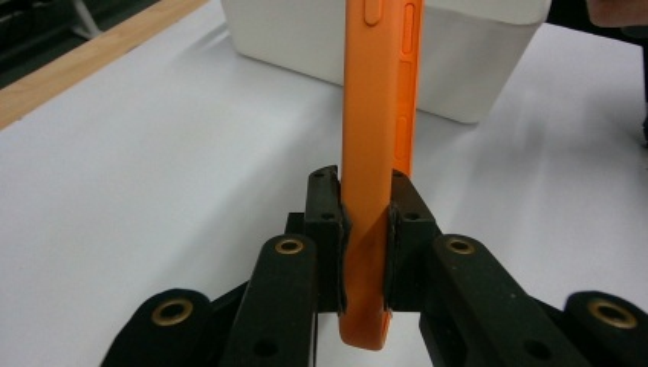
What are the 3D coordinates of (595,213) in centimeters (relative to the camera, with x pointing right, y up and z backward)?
(19.5, -2.1, -23.7)

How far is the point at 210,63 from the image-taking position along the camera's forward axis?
0.349 m

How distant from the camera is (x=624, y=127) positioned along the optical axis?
291 millimetres

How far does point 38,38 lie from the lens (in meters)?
1.533

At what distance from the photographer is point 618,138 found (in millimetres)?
283

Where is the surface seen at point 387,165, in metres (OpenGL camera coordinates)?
(0.015, 0.004, -0.081)

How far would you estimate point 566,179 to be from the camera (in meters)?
0.255

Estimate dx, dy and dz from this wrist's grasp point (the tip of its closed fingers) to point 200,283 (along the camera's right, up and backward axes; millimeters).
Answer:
(-86, -55, -93)

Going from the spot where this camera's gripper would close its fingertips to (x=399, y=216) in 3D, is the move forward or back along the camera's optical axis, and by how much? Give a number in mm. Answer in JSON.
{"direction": "back", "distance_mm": 34}

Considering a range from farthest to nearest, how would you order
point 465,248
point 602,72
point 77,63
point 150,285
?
point 77,63 → point 602,72 → point 150,285 → point 465,248

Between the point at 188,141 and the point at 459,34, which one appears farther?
the point at 188,141

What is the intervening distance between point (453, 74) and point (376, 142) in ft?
0.697

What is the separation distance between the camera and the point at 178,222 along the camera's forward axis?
0.232 meters

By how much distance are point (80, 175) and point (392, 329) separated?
25.7 centimetres

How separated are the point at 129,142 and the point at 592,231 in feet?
1.185

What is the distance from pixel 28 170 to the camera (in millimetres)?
262

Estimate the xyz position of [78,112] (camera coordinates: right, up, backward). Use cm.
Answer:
(-22.7, 6.6, -30.4)

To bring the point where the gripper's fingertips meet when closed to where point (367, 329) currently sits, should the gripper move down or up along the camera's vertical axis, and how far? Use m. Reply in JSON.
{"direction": "down", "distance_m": 0.032}

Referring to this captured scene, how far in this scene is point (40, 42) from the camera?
1.521 m

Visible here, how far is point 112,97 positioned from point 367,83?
32.7 centimetres

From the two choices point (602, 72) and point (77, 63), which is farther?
point (77, 63)

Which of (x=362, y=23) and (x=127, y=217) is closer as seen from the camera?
(x=362, y=23)

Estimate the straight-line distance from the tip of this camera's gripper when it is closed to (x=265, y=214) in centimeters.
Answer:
13.4

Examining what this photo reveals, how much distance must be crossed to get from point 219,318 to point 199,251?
167 mm

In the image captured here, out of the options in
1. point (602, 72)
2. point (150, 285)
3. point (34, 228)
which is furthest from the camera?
point (602, 72)

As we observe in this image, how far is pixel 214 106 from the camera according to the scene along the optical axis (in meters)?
0.308
